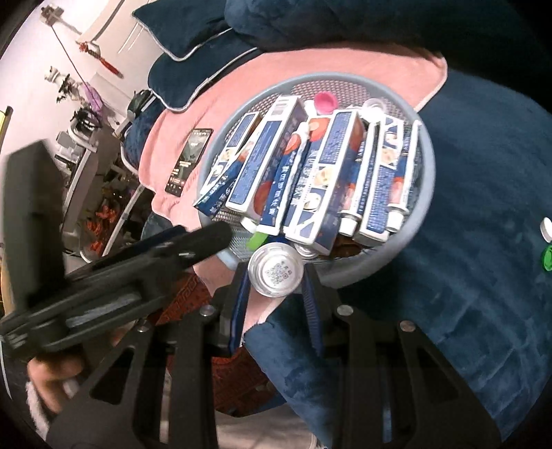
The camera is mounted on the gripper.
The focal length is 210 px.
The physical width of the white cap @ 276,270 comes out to 3.2 centimetres.
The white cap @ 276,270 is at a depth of 11.5 centimetres.
